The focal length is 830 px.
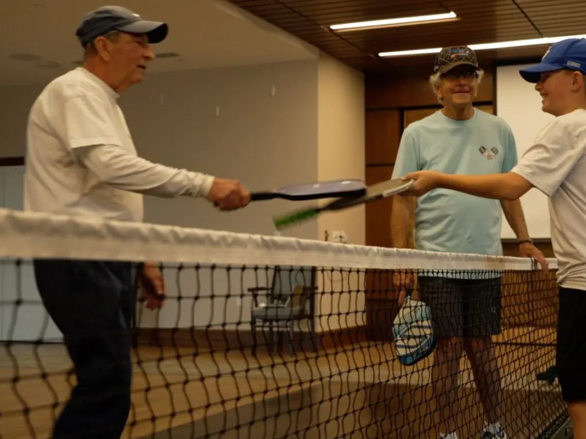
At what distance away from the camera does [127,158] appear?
2255mm

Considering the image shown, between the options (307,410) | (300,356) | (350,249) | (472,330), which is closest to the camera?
(350,249)

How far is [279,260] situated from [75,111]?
0.70 m

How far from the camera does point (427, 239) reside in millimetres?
3415

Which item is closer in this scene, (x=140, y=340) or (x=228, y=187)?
(x=228, y=187)

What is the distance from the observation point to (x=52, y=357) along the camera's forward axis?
852 cm

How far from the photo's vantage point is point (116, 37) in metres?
2.54

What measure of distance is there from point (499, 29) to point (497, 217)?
16.8 ft

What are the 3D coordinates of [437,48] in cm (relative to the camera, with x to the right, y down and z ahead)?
(155, -184, 893)

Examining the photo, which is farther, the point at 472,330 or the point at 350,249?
the point at 472,330

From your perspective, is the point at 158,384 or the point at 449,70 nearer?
the point at 449,70

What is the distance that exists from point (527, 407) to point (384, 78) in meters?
6.33

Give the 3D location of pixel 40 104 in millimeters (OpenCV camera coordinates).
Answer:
(-698, -318, 2316)

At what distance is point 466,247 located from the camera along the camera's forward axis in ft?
11.1

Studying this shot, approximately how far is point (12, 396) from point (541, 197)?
19.8ft

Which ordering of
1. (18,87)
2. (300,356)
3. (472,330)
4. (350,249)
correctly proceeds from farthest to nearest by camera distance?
(18,87)
(300,356)
(472,330)
(350,249)

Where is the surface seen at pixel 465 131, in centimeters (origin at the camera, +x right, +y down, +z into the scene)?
(71, -36, 340)

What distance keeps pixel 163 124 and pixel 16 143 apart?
2009mm

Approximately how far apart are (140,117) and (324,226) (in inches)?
101

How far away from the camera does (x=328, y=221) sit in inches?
358

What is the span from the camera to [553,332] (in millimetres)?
6087

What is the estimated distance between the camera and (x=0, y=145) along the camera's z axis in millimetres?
10362

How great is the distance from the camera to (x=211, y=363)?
7481 millimetres
